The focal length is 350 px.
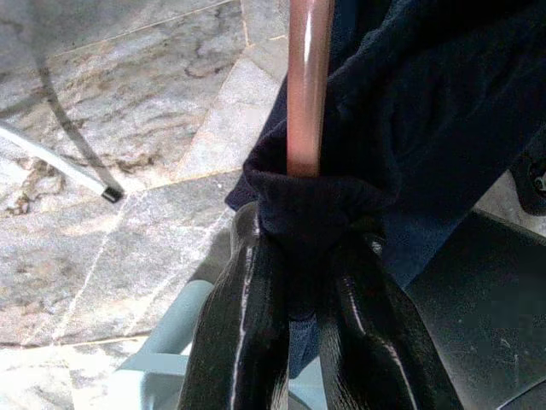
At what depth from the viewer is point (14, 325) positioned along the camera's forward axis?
0.808 m

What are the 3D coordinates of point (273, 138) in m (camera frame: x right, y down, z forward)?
(-0.001, -0.014, 0.073)

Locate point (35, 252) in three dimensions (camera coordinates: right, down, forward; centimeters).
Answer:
(-55.1, 10.8, 78.3)

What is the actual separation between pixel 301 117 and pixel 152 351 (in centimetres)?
50.5

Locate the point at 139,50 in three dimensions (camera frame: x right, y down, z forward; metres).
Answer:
(-0.278, -0.314, 0.696)

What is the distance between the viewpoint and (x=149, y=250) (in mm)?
722

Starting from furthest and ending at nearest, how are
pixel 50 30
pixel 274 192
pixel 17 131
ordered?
pixel 50 30 > pixel 17 131 > pixel 274 192

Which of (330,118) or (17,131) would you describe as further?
(17,131)

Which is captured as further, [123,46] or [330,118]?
[123,46]

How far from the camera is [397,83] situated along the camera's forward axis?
7.2cm

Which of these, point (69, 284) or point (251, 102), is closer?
point (251, 102)

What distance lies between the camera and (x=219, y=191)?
0.686m

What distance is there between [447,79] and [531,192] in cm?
62.7

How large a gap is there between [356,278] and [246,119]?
0.635 metres

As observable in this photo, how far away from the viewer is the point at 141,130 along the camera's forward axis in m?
0.706

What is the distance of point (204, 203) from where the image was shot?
69.3cm

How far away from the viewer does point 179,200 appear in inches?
27.62

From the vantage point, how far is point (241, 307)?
0.198 feet

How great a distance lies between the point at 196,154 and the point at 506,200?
579 mm

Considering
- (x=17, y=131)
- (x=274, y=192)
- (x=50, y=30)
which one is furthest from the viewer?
(x=50, y=30)

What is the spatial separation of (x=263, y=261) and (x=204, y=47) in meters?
0.699

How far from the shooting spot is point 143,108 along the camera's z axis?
2.303ft

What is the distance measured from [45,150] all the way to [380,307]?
0.755m
